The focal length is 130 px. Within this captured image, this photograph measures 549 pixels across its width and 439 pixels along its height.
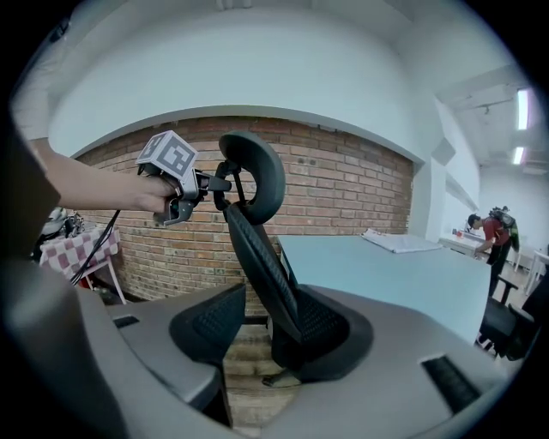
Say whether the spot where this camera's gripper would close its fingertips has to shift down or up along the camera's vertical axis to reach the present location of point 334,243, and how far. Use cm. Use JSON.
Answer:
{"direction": "down", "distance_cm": 7.9}

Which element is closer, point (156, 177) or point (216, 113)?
point (156, 177)

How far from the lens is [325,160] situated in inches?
27.53

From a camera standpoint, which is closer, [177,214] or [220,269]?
[177,214]

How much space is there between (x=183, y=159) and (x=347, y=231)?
90.0cm

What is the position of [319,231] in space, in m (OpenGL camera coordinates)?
(0.283, -0.082, -0.765)

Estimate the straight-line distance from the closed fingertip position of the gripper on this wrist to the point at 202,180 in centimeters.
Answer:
23.0

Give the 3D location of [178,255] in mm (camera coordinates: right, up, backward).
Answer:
(-600, -238, -702)

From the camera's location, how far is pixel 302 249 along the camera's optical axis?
0.553m

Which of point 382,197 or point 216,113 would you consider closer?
point 216,113

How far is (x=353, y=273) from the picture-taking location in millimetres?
362

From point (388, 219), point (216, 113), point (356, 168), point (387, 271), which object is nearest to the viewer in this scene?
point (387, 271)

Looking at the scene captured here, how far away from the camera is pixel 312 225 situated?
754mm

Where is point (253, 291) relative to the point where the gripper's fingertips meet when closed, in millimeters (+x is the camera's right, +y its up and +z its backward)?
(-123, -432, -678)

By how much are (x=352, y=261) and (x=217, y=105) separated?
91.4 cm

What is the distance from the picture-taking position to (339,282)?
320mm

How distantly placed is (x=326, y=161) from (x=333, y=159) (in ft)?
0.170

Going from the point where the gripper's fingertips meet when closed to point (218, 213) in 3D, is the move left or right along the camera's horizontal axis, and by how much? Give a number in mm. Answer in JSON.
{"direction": "left", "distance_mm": 300}

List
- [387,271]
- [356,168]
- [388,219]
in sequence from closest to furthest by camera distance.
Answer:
1. [387,271]
2. [356,168]
3. [388,219]

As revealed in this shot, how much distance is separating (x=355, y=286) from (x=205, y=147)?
0.905 meters

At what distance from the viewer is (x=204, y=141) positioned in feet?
2.031

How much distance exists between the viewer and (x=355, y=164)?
71.8cm

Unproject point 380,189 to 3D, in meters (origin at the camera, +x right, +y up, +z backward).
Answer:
(0.768, 0.212, -0.762)

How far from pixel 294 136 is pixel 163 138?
0.681m

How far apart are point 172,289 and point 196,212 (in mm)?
621

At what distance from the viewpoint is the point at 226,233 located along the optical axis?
715 mm

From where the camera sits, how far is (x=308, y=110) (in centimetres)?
52.0
